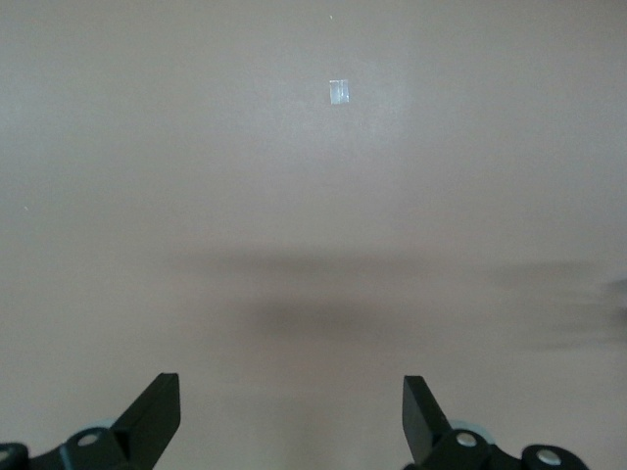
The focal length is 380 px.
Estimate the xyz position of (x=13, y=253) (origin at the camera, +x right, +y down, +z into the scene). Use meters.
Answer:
(-0.453, 0.021, 0.562)

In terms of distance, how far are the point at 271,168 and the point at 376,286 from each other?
22.5 centimetres

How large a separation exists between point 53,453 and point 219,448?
1.947ft

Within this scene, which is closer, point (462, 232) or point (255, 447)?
point (462, 232)

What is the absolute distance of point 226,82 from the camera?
50.2 cm

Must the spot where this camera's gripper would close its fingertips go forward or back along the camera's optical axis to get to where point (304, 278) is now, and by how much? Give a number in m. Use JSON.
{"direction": "forward", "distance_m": 0.391}

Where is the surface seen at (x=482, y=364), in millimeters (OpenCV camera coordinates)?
(252, 191, 574)

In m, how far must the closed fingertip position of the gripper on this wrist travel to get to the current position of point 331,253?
0.385

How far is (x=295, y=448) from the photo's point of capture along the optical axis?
616mm

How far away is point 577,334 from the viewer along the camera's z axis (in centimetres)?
55.9

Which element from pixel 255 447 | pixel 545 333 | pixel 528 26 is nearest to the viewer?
pixel 528 26

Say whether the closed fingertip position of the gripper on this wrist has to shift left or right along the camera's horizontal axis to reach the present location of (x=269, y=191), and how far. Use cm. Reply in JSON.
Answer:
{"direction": "left", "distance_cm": 5.5}

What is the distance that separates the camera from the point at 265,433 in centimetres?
61.1

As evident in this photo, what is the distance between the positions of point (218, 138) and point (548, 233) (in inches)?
18.78

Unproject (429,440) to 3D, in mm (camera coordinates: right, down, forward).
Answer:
(34, 61, 115)

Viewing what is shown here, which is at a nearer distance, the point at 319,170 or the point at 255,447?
the point at 319,170

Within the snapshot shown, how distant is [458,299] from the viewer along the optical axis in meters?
0.554

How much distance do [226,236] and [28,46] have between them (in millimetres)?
360

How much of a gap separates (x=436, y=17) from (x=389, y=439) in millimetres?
618

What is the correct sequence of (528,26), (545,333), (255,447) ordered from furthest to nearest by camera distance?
(255,447) > (545,333) > (528,26)

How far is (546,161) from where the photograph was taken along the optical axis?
0.510 meters

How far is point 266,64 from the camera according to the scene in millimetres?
496

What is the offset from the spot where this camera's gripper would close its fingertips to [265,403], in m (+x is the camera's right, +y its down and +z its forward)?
(-0.072, 0.199, 0.436)

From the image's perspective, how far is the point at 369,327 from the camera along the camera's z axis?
0.567 metres

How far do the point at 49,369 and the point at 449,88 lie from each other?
732 mm

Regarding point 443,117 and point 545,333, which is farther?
point 545,333

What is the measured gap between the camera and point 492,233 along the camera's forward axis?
53.2 cm
